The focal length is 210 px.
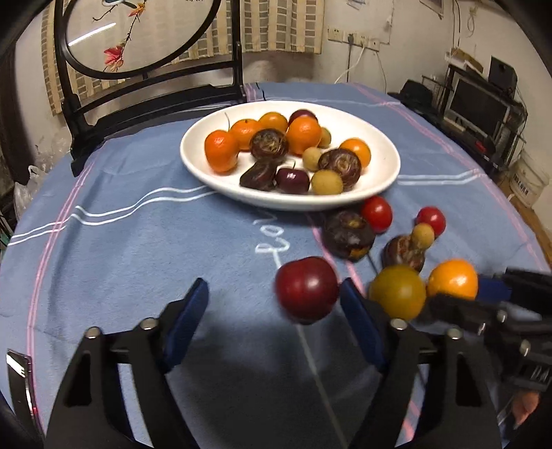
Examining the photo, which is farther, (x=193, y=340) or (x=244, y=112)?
(x=244, y=112)

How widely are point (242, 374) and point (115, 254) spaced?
146mm

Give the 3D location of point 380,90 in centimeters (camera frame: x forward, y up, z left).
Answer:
(98.1, 83.7, -66.1)

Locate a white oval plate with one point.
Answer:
[380, 180]

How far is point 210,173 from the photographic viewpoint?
0.661 ft

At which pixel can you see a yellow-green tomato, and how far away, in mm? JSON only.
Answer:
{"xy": [397, 292], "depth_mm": 104}

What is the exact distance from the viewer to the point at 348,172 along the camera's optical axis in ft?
0.591

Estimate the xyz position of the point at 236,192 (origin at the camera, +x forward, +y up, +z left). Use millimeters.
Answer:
(151, 25, 26)

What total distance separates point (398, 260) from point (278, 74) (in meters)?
1.085

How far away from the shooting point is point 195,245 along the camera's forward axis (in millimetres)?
160

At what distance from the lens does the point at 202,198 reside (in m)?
0.195

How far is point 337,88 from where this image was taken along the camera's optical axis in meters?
0.516

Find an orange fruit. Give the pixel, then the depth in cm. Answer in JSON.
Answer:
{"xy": [452, 279], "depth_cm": 8.8}

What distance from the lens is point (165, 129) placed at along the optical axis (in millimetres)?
319

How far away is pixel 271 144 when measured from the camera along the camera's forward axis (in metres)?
0.206

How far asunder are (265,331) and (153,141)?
1.087ft

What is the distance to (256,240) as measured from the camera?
16.5cm

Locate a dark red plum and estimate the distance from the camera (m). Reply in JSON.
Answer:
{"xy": [306, 288], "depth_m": 0.108}

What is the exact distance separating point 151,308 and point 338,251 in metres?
0.141

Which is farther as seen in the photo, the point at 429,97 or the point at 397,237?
the point at 429,97

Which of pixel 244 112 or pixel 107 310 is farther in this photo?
pixel 244 112
